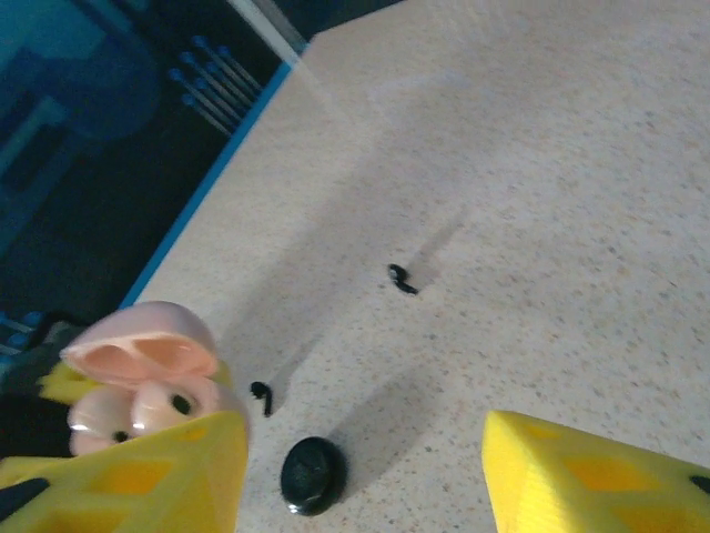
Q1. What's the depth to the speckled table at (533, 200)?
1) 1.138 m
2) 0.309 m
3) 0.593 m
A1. 2) 0.309 m

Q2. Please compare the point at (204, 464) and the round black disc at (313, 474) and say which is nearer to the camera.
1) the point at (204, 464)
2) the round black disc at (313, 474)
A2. 1) the point at (204, 464)

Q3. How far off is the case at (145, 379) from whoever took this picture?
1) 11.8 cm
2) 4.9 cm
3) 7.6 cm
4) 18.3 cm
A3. 1) 11.8 cm

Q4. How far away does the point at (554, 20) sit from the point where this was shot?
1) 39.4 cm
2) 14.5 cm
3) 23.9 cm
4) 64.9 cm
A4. 1) 39.4 cm

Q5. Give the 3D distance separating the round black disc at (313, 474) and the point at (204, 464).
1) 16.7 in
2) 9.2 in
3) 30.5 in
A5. 2) 9.2 in

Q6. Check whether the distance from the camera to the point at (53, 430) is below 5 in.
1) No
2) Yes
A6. 1) No

